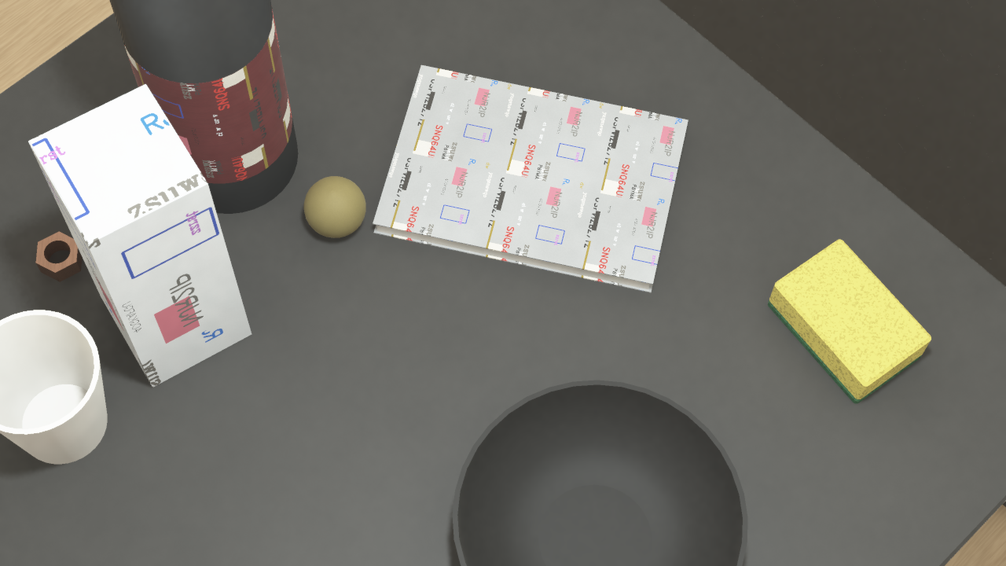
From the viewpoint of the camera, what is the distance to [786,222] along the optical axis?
3.547ft

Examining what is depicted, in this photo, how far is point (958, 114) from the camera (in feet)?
4.713

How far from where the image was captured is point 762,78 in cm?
164.0

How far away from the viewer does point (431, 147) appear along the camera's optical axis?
1.086 metres

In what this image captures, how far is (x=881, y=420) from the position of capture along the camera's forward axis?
1020mm

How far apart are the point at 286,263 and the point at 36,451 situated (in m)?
0.199

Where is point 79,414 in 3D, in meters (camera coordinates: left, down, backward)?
(0.240, 0.075, -0.934)

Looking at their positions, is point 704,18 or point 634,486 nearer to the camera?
point 634,486

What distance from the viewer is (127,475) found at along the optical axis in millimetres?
996

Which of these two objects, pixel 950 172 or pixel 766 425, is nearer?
pixel 766 425

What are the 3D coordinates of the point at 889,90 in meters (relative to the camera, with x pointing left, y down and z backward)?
(-0.350, -0.174, -1.492)

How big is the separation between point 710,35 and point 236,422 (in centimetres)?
82.2

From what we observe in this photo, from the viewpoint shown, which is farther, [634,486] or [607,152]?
[607,152]

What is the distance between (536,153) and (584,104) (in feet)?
0.164

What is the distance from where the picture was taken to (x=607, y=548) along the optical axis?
3.206ft

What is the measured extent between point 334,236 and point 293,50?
0.158 m

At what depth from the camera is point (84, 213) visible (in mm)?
856
